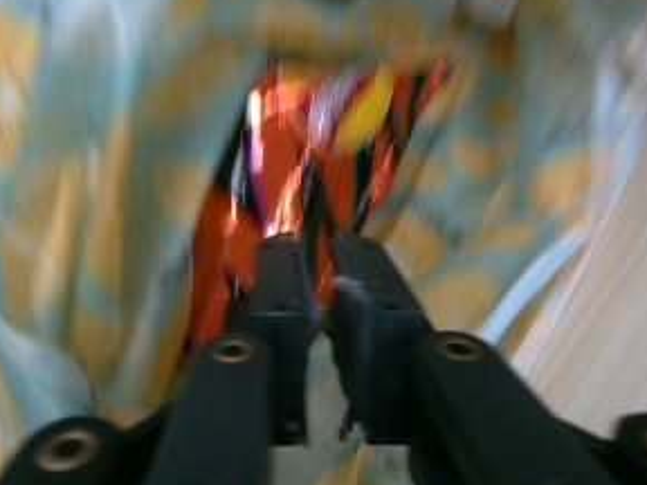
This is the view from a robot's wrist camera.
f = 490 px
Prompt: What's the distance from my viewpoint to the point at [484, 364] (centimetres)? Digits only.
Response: 7.0

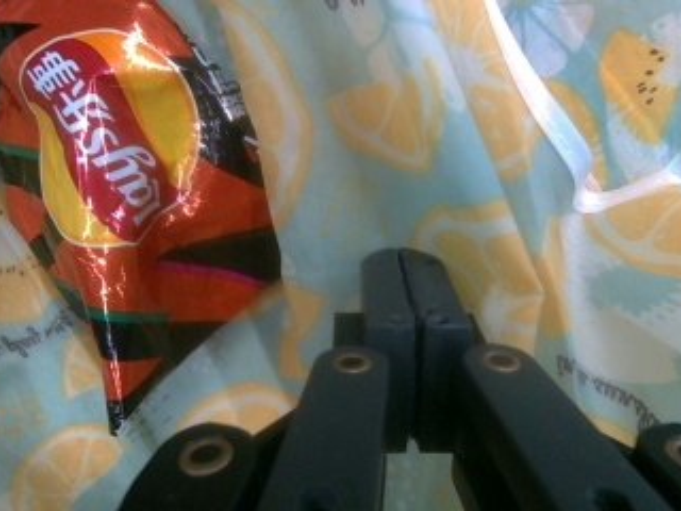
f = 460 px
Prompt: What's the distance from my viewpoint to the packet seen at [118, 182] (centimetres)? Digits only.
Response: 9.8

